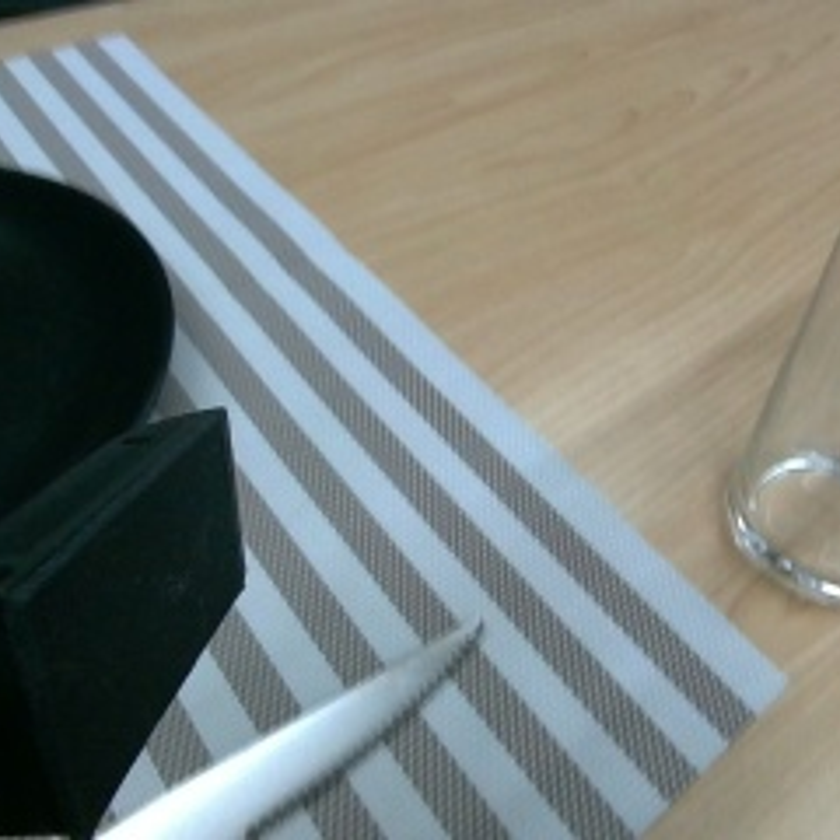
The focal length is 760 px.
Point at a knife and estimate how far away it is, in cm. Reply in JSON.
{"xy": [236, 796], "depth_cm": 17.4}
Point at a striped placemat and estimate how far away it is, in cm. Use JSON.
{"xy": [428, 523], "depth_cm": 22.9}
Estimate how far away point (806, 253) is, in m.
0.329
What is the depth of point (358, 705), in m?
0.189
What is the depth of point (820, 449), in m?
0.181
